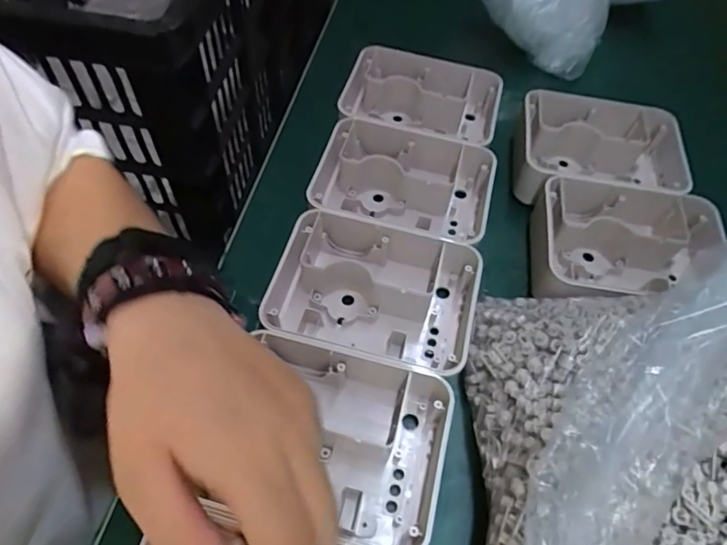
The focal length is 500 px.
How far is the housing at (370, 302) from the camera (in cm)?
33.1
